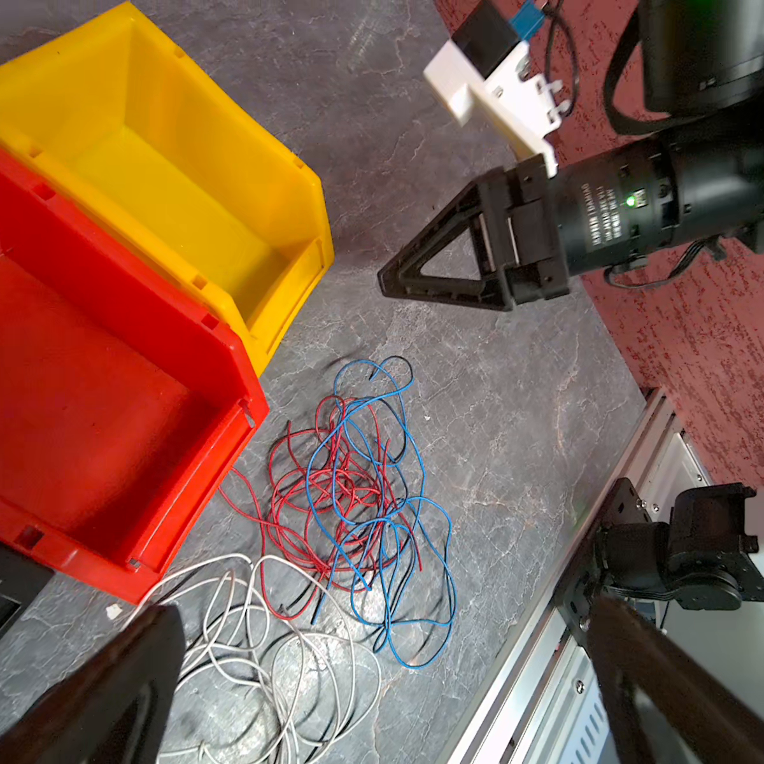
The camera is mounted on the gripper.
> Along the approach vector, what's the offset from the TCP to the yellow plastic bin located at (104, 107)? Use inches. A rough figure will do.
10
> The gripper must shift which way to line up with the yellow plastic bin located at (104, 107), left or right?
left
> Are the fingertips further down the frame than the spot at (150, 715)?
no
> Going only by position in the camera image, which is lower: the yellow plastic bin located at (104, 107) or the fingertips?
the fingertips
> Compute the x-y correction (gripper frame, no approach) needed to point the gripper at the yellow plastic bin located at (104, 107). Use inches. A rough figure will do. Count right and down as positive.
(-7, -4)
